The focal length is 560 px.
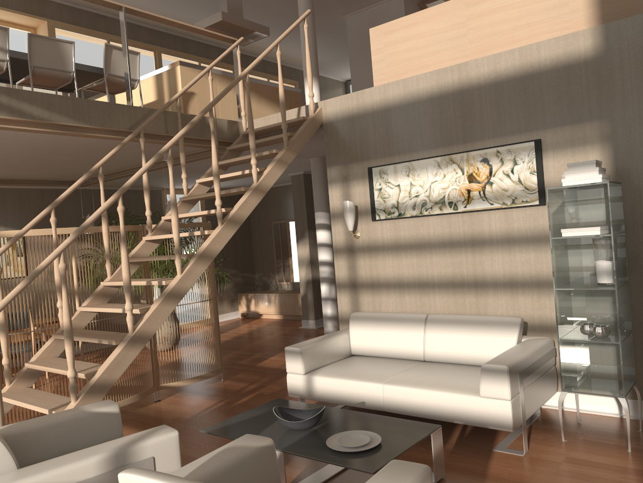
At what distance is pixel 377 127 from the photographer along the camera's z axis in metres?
4.98

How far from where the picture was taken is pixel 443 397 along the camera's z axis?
3.50 metres

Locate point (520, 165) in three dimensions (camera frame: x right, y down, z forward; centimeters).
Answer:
(150, -58, 420)

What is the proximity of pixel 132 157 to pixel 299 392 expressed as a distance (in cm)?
362

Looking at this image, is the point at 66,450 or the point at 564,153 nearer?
the point at 66,450

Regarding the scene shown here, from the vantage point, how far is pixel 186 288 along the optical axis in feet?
13.1

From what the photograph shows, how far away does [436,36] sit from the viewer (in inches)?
189

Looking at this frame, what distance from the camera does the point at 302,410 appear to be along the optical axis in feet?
11.0

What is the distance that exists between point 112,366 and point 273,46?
9.79 feet

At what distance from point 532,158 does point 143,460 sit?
130 inches

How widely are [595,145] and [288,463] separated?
2983 millimetres

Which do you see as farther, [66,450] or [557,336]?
[557,336]

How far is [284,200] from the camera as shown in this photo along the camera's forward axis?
10.2m

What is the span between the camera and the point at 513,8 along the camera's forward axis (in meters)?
4.37

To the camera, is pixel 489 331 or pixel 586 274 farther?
pixel 489 331

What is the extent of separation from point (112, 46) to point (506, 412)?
4957mm

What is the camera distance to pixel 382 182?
4965 millimetres

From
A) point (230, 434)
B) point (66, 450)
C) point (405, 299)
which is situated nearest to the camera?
point (66, 450)

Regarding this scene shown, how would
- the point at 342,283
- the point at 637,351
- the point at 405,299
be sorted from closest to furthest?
the point at 637,351 → the point at 405,299 → the point at 342,283

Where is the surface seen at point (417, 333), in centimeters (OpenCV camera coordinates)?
(74, 71, 431)

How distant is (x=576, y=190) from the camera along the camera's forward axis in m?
3.72

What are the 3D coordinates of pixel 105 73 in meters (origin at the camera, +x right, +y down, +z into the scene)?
(-2.16, -1.68, 5.57)

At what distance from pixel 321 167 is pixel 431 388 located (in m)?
4.03
